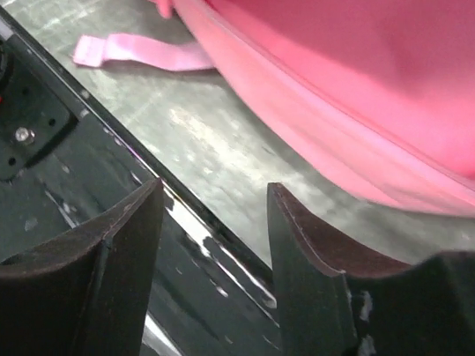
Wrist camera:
Straight-line range from the fingertips to the pink strap near (x=123, y=47): 191 millimetres.
